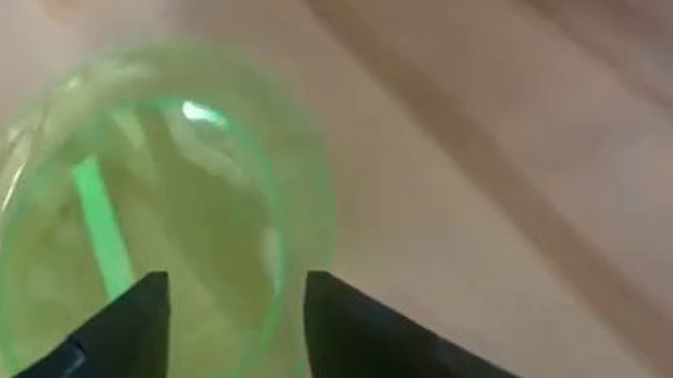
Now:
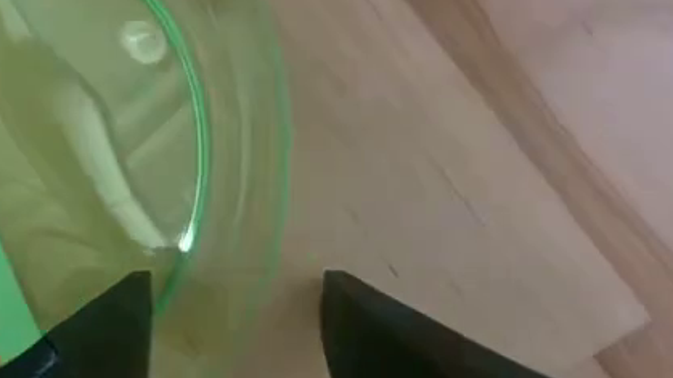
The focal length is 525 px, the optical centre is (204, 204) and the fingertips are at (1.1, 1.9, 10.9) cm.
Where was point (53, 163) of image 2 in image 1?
[185, 251]
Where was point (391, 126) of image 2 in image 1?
[416, 218]
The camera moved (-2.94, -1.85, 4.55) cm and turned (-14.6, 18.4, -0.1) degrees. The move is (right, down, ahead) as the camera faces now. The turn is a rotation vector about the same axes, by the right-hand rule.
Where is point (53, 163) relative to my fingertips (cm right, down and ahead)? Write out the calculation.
In image 1: (185, 251)
Lens distortion: small
With the camera's turn undone = (185, 251) rotated by (14.6, -18.4, 0.1) degrees = (6, 114)
Disparity in y = 114 - 163 = -49 px
Pixels from centre = 114 - 204 = -90 px
Depth = (focal length * move down - pixels from centre * move ahead) / disparity = (525 * (-1.85) - (-90) * 4.55) / (-49) = (-971.25 - (-409.5)) / (-49) = -561.75 / (-49) = 11.5 cm
Right of the camera = (x - centre x) * depth / focal length = (53 - 204) * 11.5 / 525 = -3.3 cm
Down from the camera = (y - centre y) * depth / focal length = (163 - 204) * 11.5 / 525 = -0.9 cm
From the fingertips = (right, down, depth) - fingertips = (-3.3, -0.9, 11.5) - (1.1, 1.9, 10.9) = (-4.4, -2.8, 0.6) cm
Between the fingers? no
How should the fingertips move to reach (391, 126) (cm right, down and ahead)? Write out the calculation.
In image 1: (416, 218)
Lens distortion: small
With the camera's turn undone = (416, 218) rotated by (14.6, -18.4, 0.1) degrees = (239, 85)
Disparity in x = 239 - 391 = -152 px
Pixels from centre = 239 - 204 = 35 px
Depth = (focal length * move right - pixels from centre * move ahead) / disparity = (525 * (-2.94) - 35 * 4.55) / (-152) = (-1543.5 - 159.25) / (-152) = -1702.75 / (-152) = 11.2 cm
Right of the camera = (x - centre x) * depth / focal length = (391 - 204) * 11.2 / 525 = 4.0 cm
Down from the camera = (y - centre y) * depth / focal length = (126 - 204) * 11.2 / 525 = -1.7 cm
From the fingertips = (right, down, depth) - fingertips = (4.0, -1.7, 11.2) - (1.1, 1.9, 10.9) = (2.9, -3.6, 0.3) cm
Between the fingers? no
